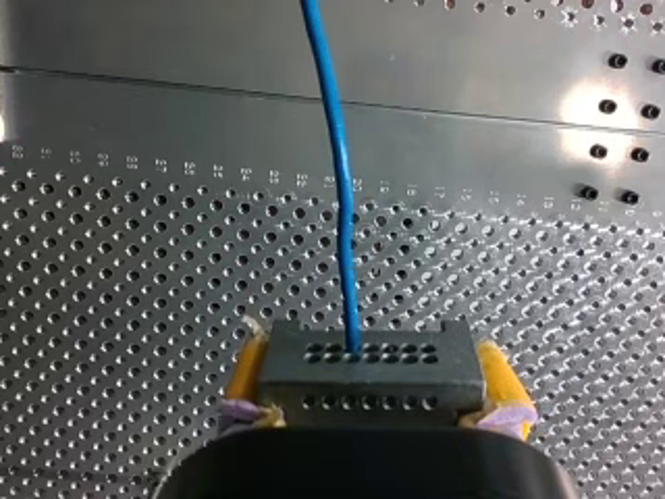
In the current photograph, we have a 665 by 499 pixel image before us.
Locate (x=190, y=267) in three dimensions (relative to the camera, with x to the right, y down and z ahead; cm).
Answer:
(-10.6, 1.3, 47.3)

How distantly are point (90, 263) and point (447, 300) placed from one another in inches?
10.60

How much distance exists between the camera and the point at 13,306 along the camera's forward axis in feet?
1.605

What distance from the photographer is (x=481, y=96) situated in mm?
430

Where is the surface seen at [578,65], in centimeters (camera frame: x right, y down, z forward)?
(16.7, -12.4, 42.1)

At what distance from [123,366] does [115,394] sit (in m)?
0.026

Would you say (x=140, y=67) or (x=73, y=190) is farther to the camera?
(x=73, y=190)

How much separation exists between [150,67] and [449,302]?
27.1 centimetres

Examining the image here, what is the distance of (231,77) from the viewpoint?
43.4 cm

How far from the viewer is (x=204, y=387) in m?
0.502

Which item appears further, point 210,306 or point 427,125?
point 210,306

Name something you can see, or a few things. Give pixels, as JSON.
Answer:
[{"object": "dark connector", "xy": [368, 369]}]

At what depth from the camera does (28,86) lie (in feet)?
1.447

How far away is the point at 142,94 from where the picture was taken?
0.439 m

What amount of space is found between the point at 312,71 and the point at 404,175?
95 millimetres

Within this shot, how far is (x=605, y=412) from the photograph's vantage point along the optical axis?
1.627ft

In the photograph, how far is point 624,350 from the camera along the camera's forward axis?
1.570 feet

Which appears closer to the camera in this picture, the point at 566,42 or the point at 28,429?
the point at 566,42
